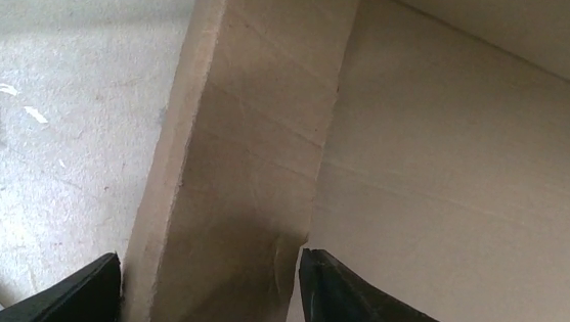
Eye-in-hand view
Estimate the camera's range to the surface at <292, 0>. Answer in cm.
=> 13.8 cm
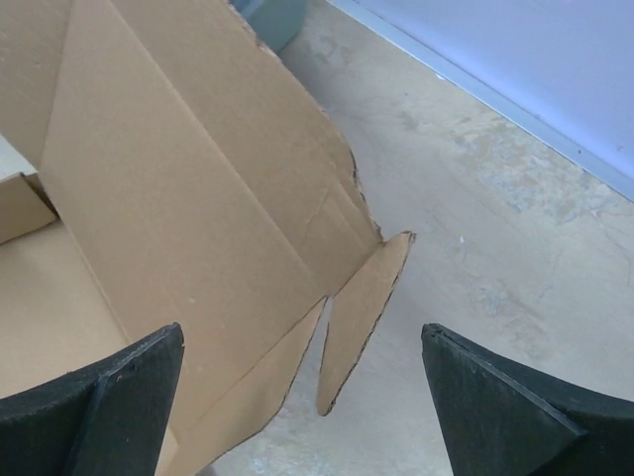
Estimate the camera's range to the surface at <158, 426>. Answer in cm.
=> 11.9 cm
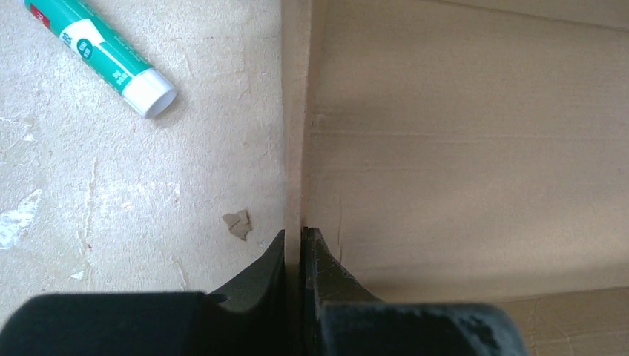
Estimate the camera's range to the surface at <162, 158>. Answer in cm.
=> 15.4 cm
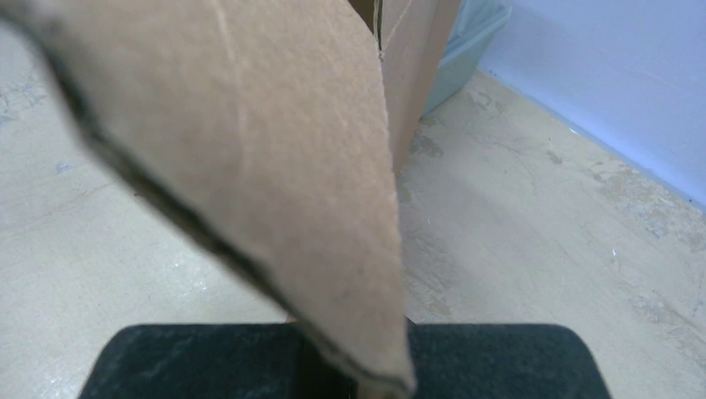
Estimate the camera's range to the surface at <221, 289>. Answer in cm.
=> 33.3 cm
